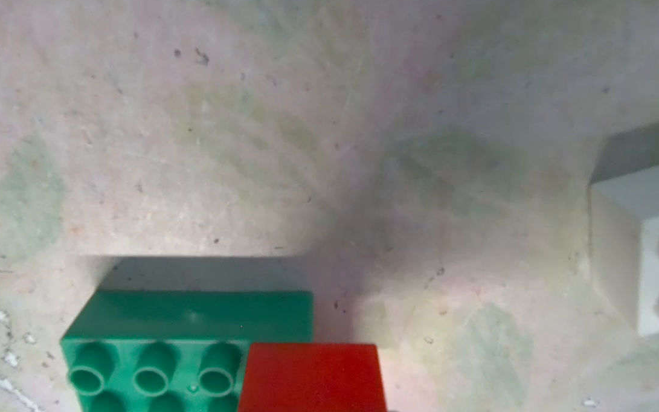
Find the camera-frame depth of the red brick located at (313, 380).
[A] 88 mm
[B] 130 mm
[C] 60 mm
[A]
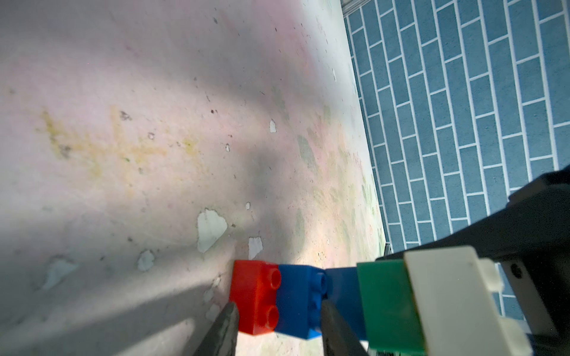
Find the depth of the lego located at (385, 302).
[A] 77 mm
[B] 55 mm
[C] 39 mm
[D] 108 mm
[A]
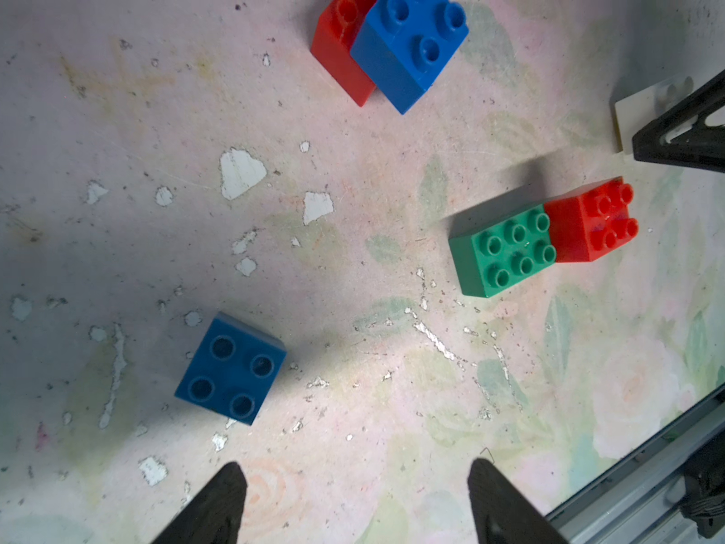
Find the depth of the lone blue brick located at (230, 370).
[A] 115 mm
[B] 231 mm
[A]
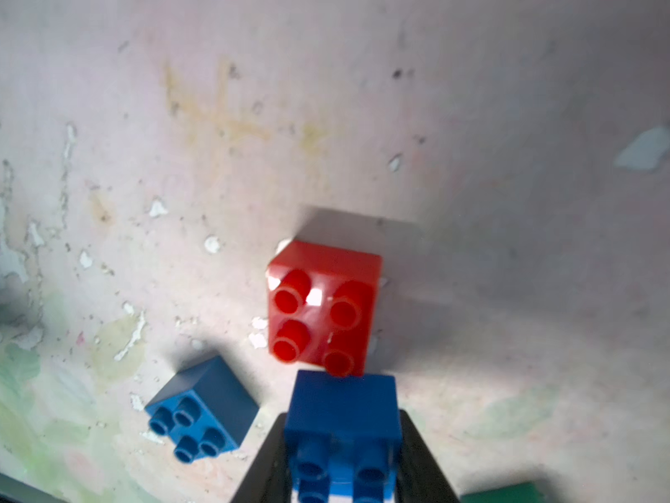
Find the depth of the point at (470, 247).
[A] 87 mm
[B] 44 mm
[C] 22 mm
[A]
